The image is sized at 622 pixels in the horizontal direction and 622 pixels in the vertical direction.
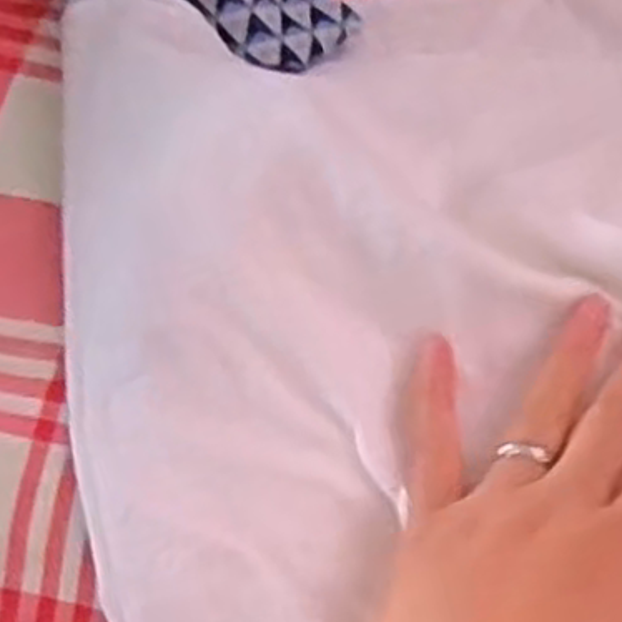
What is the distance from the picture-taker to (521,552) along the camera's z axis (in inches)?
12.58

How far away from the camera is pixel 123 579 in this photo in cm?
38.0

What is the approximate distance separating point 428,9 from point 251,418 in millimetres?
203

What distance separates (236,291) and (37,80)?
15.6 centimetres

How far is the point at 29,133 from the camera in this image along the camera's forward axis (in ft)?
1.540

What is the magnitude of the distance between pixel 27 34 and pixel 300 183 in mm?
171

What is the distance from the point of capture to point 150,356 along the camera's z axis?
0.384m

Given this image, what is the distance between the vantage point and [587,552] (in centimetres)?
31.8

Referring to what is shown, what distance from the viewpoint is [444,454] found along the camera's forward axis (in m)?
0.370

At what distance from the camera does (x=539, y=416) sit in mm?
367

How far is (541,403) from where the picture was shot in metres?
0.371

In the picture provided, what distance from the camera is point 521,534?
1.069ft

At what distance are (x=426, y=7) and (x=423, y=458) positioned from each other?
0.207 meters

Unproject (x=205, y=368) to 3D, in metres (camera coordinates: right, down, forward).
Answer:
(-0.034, 0.019, 0.379)

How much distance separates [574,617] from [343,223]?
0.496 ft

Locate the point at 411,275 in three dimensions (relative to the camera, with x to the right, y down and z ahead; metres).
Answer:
(0.034, -0.012, 0.383)

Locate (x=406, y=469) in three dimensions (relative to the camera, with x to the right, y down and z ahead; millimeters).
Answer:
(31, 52, 371)
